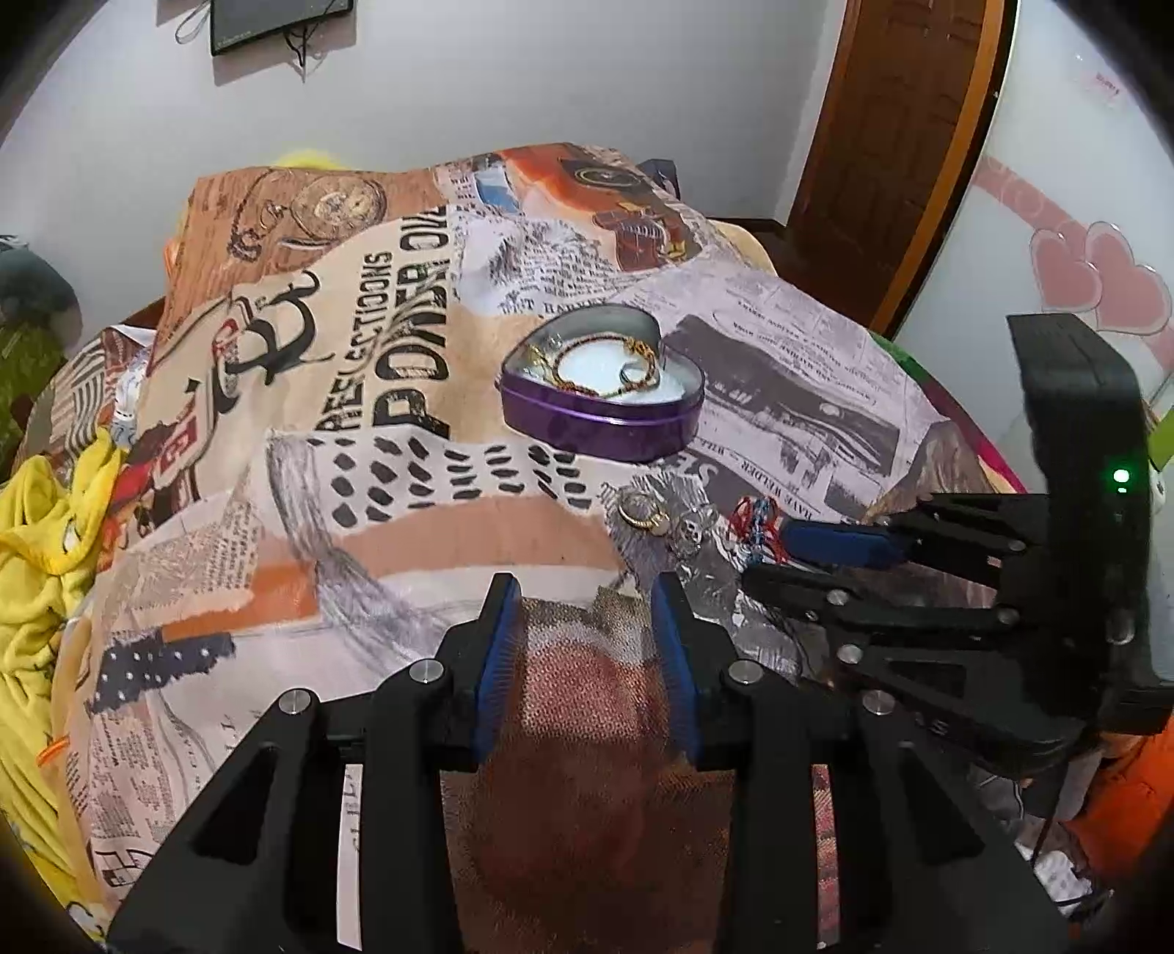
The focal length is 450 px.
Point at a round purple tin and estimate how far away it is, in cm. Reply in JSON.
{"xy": [564, 419], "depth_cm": 21.2}
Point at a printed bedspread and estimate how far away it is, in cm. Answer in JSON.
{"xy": [323, 492], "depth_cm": 15.6}
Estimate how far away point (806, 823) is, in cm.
4.0
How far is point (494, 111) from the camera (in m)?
1.04
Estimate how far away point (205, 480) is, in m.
0.18
